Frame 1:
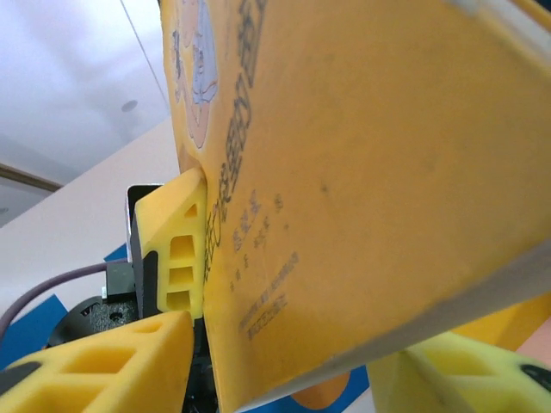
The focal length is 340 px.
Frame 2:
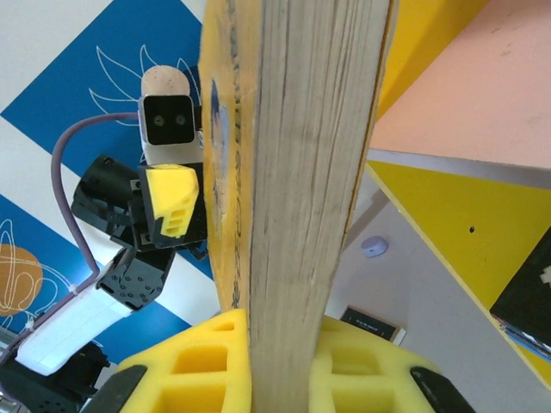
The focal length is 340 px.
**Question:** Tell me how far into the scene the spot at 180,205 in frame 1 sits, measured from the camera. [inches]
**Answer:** 5.1 inches

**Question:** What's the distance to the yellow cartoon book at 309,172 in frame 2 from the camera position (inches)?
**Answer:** 2.3 inches

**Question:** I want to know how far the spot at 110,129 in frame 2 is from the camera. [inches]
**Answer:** 27.8 inches

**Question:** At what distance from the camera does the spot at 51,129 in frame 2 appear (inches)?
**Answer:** 26.4 inches

